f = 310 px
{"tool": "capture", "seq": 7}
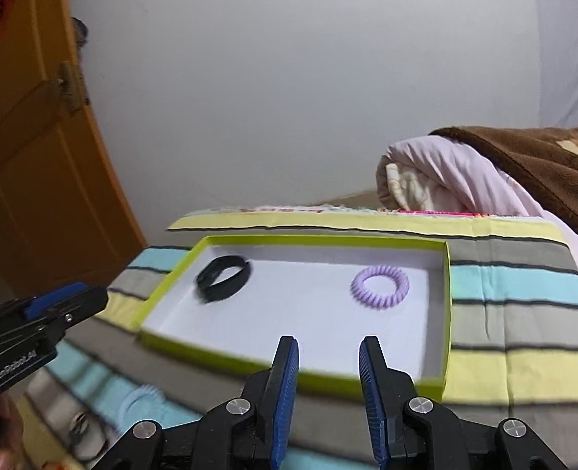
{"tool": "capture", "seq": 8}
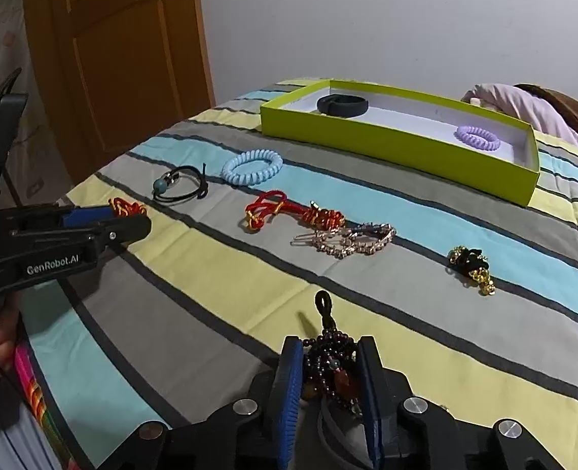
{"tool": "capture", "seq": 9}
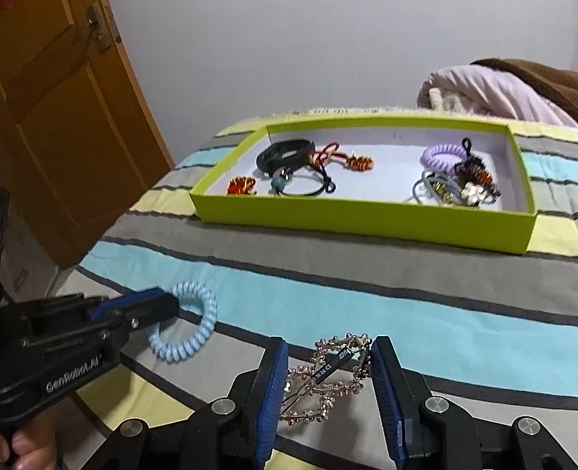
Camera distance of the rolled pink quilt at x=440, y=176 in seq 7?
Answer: 52.2 cm.
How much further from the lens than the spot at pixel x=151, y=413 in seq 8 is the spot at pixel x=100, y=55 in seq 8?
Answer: 86.1 cm.
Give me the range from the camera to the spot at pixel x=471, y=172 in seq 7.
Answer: 46.3 cm.
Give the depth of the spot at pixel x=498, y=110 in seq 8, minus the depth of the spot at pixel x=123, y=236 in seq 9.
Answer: 22.1 cm.
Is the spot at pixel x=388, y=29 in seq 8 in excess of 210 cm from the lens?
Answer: No.
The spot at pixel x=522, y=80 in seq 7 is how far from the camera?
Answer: 110.7 cm.
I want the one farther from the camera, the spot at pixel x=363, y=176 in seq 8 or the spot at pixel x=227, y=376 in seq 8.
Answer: The spot at pixel x=363, y=176 in seq 8.
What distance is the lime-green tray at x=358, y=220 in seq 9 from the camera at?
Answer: 20.8 cm.
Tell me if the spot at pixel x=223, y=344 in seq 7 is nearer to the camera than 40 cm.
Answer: Yes.
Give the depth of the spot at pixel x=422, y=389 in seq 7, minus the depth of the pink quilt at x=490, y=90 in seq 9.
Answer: -28.7 cm.
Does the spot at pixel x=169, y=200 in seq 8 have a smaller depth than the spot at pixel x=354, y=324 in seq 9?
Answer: No.
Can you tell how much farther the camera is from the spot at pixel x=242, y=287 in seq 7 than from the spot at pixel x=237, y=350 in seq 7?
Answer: 7.2 cm.
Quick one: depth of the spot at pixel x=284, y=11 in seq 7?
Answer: 97.8 cm.
